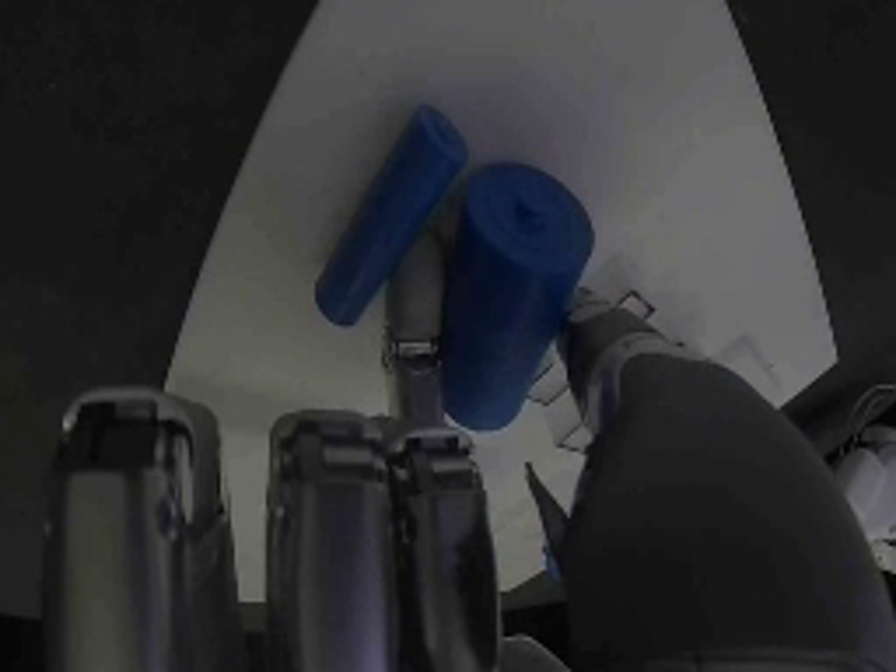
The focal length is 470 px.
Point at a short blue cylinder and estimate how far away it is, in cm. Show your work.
Pixel: (526, 246)
Edges: (449, 286), (566, 311)
Span in the image = √((566 − 449)² + (311 − 286)²) = 120 px
Actual span ≈ 3.0 cm
Distance from the camera = focal length × actual span / span in the image = 470 × 3.0 / 120 = 11.8 cm
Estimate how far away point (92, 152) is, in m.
0.080
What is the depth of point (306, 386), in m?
0.157
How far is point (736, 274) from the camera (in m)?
0.192
